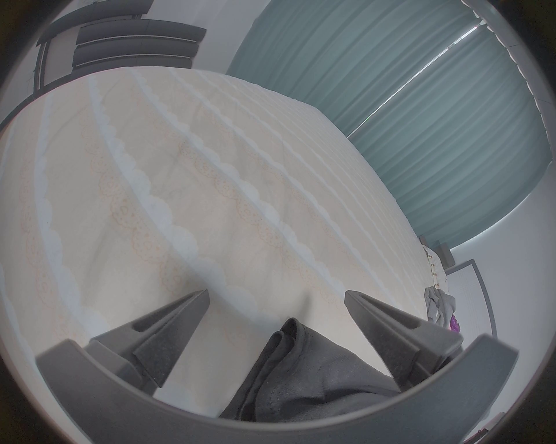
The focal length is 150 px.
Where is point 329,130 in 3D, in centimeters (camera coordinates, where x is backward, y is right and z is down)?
(-65.9, 26.3, -46.0)

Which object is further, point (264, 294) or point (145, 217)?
point (264, 294)

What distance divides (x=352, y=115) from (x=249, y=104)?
128.2cm

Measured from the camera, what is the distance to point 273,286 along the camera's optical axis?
11.6cm

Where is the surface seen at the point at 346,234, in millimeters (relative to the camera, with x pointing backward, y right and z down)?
(-222, 107, 19)

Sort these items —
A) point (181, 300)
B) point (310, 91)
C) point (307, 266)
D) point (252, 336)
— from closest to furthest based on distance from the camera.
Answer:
point (181, 300), point (252, 336), point (307, 266), point (310, 91)

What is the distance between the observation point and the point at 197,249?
0.095 metres

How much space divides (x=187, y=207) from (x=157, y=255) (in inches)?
1.67

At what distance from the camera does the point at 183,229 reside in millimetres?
95

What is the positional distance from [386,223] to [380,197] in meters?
0.208

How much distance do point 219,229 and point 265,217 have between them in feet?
0.154

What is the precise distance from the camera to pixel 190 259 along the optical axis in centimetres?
9.0

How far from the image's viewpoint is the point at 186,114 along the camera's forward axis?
5.94 inches

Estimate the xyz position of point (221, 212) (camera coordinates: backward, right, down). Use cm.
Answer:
(-11.9, -4.6, -0.8)

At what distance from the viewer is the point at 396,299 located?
236mm

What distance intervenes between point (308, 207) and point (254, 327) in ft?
0.490

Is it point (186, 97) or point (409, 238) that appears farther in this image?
point (409, 238)

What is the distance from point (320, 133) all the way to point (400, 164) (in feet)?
3.710

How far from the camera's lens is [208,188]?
0.123m

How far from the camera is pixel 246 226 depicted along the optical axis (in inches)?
5.01

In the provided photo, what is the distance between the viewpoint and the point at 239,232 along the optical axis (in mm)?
121

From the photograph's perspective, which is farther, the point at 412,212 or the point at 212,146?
the point at 412,212

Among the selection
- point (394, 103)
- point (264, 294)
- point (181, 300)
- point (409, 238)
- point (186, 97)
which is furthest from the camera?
point (394, 103)
